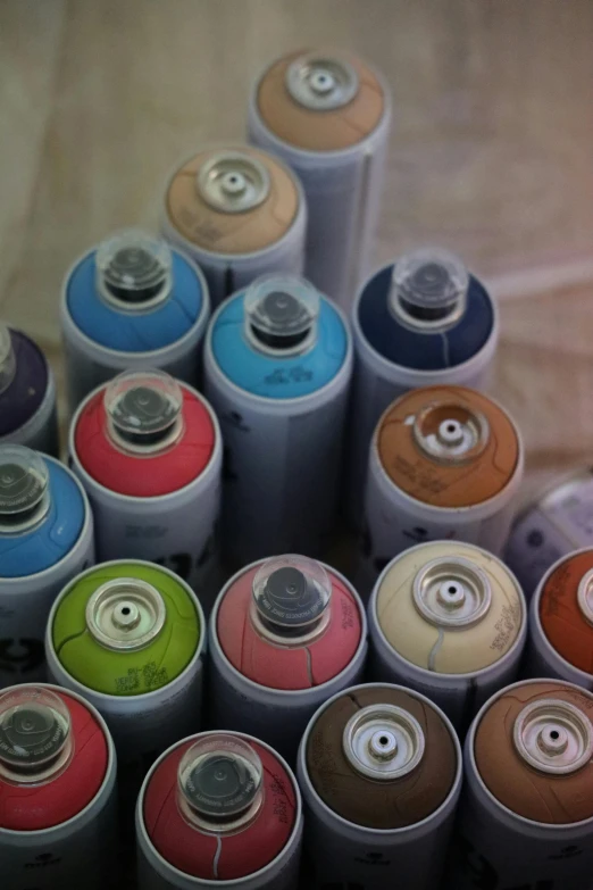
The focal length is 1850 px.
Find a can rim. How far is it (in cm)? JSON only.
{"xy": [364, 828], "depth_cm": 74.0}
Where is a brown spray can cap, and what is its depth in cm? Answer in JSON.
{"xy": [382, 757], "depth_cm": 74.9}
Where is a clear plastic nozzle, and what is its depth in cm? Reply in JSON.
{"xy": [219, 783], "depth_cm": 72.8}
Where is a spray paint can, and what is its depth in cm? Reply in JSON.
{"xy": [280, 416], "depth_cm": 87.9}
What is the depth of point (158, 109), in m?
1.189
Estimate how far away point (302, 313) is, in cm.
87.5
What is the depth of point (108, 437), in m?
0.843
